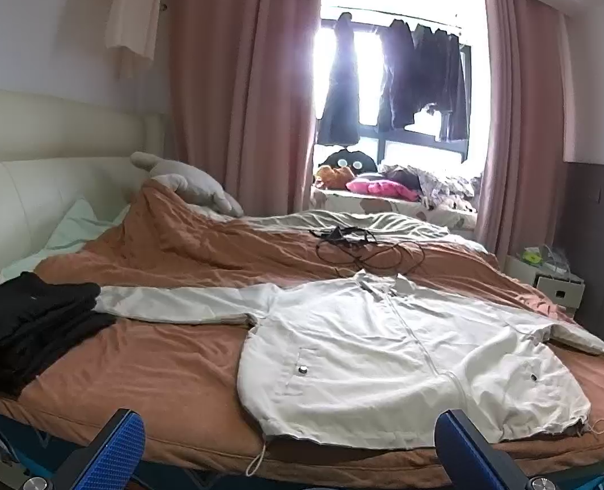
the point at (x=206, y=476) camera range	40.8 cm
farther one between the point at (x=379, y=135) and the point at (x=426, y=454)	The point at (x=379, y=135)
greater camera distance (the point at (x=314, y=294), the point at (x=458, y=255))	The point at (x=458, y=255)
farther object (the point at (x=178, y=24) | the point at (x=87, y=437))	The point at (x=178, y=24)
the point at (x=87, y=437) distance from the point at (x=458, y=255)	131.7 cm
